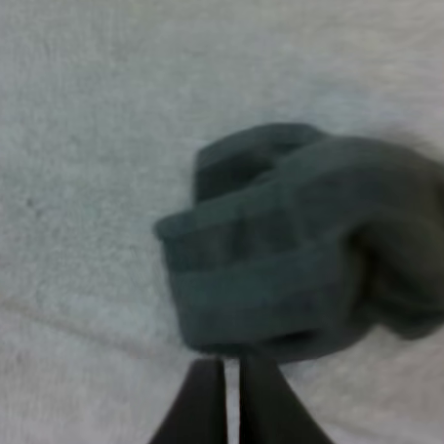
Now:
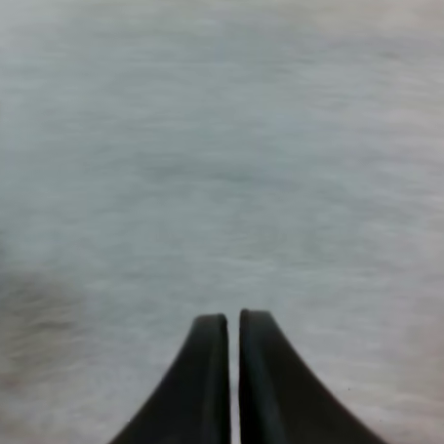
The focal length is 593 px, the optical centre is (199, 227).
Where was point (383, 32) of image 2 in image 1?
out of view
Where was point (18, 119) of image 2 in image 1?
out of view
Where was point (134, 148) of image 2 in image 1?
out of view
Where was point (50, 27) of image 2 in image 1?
out of view
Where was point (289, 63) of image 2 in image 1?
out of view
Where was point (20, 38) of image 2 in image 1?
out of view
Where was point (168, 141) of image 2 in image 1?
out of view
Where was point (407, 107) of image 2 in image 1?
out of view
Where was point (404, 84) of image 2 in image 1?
out of view
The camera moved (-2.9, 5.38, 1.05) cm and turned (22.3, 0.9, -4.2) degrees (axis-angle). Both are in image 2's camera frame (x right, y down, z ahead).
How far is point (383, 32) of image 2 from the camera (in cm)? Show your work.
Same point in image 1: out of view, so can't triangulate
Depth by eye ≈ 44.0 cm
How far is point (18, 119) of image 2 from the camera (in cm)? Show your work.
Same point in image 1: out of view, so can't triangulate
Depth by eye ≈ 51.2 cm
